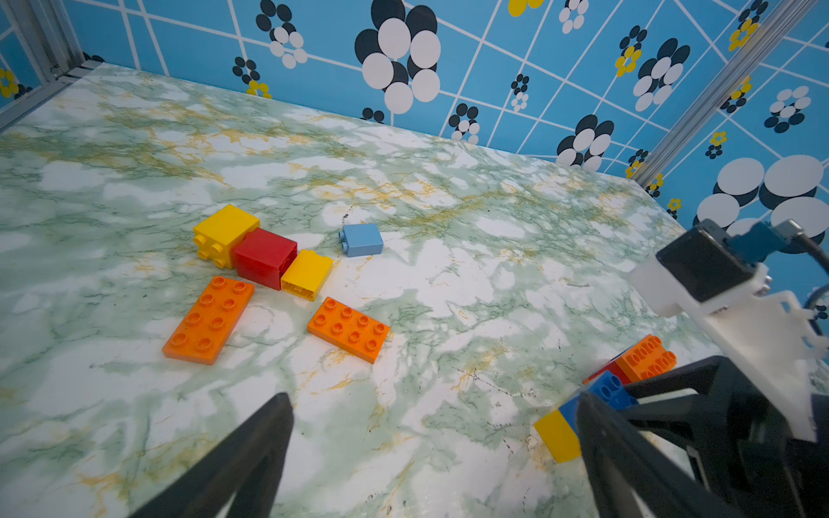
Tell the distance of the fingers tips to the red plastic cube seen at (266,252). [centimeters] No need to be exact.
22 centimeters away.
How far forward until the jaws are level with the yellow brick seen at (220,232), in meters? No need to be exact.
0.17 meters ahead.
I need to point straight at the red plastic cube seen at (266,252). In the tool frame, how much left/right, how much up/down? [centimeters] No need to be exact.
The sideways and vertical offset from the gripper's axis to the red plastic cube seen at (266,252) is 14 centimeters to the left and 3 centimeters down.
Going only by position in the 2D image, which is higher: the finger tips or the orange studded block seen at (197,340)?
The orange studded block seen at (197,340) is higher in the 2D image.
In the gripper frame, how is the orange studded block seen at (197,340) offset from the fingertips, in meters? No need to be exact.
You'd move 0.17 meters to the left, 0.06 meters down and 0.09 meters forward.
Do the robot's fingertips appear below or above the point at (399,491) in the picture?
The robot's fingertips appear above the point at (399,491) in the picture.
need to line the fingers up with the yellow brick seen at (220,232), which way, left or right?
Easy: left.
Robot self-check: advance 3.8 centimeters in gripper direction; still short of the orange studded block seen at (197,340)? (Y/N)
Y
